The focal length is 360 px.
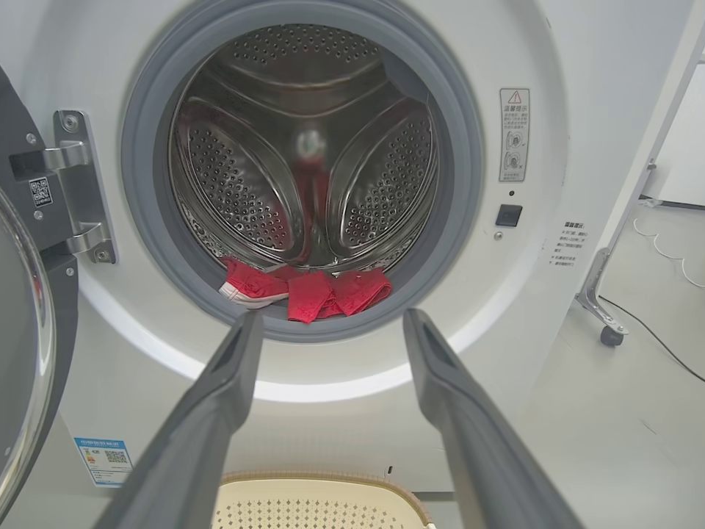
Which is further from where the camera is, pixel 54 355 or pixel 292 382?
pixel 292 382

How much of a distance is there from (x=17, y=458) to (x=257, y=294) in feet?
0.779

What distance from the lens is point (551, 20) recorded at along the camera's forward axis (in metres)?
0.258

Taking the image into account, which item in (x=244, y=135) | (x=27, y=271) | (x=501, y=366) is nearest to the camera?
(x=27, y=271)

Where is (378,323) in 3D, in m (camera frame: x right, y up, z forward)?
(0.027, -0.064, 0.385)

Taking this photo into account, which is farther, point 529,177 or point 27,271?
point 529,177

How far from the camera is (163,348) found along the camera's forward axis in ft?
1.211

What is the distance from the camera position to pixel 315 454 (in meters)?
0.451

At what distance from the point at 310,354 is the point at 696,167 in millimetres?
3013

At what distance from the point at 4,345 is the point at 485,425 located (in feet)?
0.907

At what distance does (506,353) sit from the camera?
402 millimetres

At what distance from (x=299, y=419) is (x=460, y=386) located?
0.388m

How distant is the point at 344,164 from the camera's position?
0.612 metres

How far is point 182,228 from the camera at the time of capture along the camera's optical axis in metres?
0.356

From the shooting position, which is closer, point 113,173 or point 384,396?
point 113,173

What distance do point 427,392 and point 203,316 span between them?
0.335m

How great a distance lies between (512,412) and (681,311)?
122.2 centimetres

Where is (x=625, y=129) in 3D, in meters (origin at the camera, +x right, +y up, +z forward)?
(0.222, 0.110, 0.300)

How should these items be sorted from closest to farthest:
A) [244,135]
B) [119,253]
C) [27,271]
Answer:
[27,271]
[119,253]
[244,135]

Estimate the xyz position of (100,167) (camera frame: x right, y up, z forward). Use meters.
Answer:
(-0.216, 0.083, 0.288)

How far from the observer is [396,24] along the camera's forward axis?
25.9 cm

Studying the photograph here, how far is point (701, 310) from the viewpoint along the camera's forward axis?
50.53 inches

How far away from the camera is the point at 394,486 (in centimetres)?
40.1
